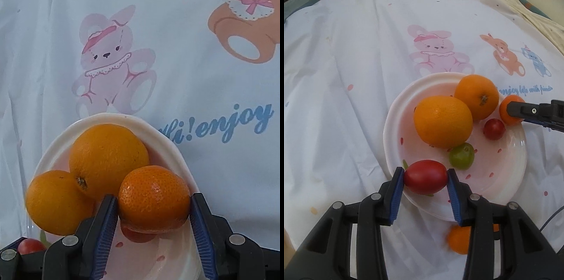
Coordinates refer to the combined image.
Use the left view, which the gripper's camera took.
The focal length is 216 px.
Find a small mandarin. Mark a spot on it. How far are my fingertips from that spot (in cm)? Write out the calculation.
Where the fingertips would meet: pixel (155, 205), depth ≈ 12.9 cm
Small mandarin: pixel (153, 197), depth ≈ 11.1 cm
Forward = object depth - fingertip depth = 11.1 - 12.9 = -1.8 cm
Right of the fingertips ≈ -0.1 cm
Down from the fingertips ≈ -0.9 cm
Straight-line distance = √(forward² + right² + down²) = √((-1.8)² + (-0.1)² + (-0.9)²) = 2.0 cm
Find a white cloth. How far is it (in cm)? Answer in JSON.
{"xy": [267, 157], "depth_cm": 12.7}
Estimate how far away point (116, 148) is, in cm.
14.2
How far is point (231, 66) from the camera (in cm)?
14.9
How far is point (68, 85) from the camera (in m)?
0.241
